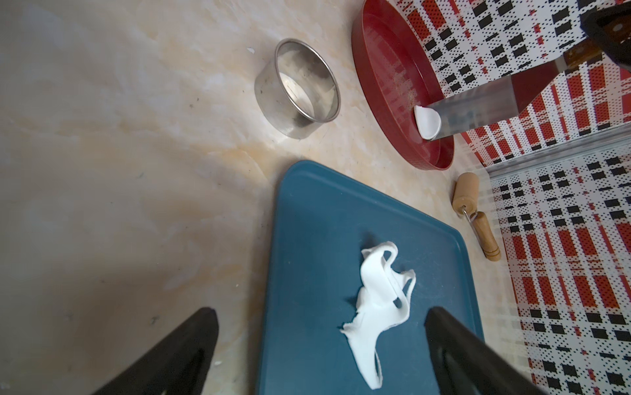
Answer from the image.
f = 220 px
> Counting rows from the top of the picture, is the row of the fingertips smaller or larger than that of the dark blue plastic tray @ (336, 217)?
larger
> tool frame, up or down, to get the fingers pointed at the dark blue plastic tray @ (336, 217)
down
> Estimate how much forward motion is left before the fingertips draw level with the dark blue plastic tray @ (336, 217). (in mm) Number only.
112
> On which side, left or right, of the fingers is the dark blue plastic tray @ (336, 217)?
right
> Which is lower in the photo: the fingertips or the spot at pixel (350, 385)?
the spot at pixel (350, 385)
